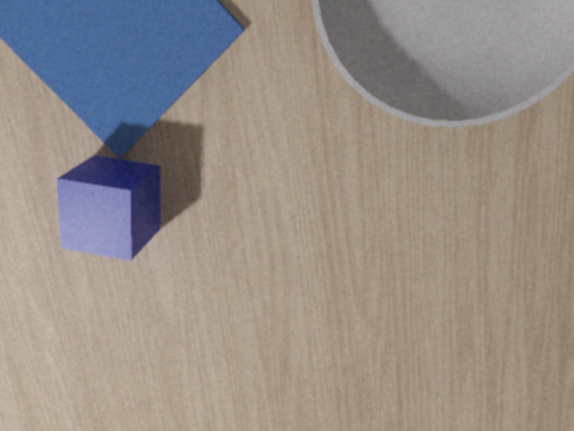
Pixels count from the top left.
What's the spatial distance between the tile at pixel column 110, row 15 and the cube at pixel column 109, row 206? Around 4 in.
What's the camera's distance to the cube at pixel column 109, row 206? The camera is 13 in from the cube at pixel column 109, row 206.
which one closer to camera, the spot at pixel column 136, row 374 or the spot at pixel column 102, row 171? The spot at pixel column 102, row 171, by the look of it.
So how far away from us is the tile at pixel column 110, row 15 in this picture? 13 in.
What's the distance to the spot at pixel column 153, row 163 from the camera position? Estimated at 14 in.
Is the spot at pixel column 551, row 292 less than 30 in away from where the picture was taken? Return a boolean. true
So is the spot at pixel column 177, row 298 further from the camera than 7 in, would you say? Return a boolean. true
